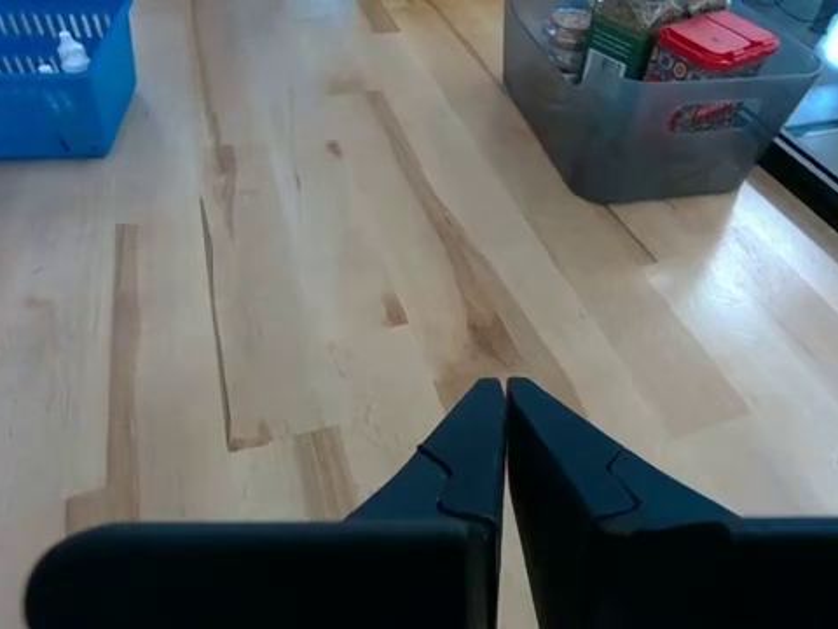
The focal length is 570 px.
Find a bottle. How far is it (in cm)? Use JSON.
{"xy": [70, 51], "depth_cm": 33.7}
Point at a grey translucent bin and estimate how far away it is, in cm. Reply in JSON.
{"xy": [625, 159], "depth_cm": 32.2}
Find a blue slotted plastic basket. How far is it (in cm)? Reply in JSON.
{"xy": [0, 112], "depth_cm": 30.6}
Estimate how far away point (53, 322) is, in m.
0.260
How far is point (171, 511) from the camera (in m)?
0.207
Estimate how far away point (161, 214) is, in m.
0.314
